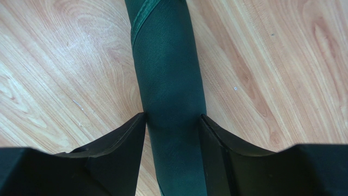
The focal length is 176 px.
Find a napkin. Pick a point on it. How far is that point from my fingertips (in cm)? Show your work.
Where the fingertips would meet: pixel (171, 117), depth: about 14.9 cm
Napkin: pixel (167, 73), depth: about 13.7 cm
Forward = object depth - fingertip depth = 13.7 - 14.9 = -1.2 cm
Right of the fingertips: about -0.3 cm
Down from the fingertips: about -3.6 cm
Distance = sqrt(forward^2 + right^2 + down^2) = sqrt((-1.2)^2 + (-0.3)^2 + (-3.6)^2) = 3.8 cm
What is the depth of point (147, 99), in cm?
14.6
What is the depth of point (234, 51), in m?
0.173
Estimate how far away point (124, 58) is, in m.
0.158
